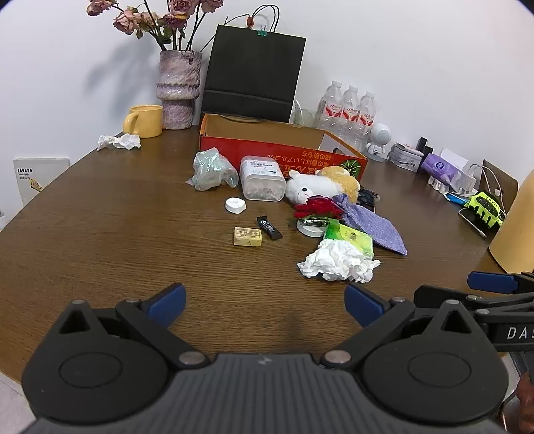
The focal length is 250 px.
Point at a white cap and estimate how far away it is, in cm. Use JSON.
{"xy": [235, 205], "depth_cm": 34.1}
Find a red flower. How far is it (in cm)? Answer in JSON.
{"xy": [316, 207], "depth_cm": 30.6}
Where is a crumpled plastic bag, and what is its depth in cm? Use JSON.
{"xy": [210, 170], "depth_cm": 35.2}
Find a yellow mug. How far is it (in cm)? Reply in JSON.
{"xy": [145, 120], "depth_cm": 54.2}
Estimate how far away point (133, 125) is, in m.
0.533
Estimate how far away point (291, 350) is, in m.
0.185
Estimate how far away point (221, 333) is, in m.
0.189
